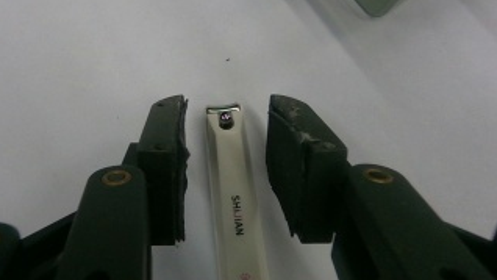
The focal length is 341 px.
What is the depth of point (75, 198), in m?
0.114
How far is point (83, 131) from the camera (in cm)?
11.8
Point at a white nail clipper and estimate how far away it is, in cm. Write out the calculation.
Location: (232, 210)
Edge pixels: (217, 215), (258, 211)
Span in the image = √((258 − 217)² + (215 − 211)²) = 41 px
True span ≈ 1.2 cm
Distance from the camera = focal length × true span / span in the image = 341 × 1.2 / 41 = 10.0 cm
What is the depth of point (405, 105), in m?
0.117
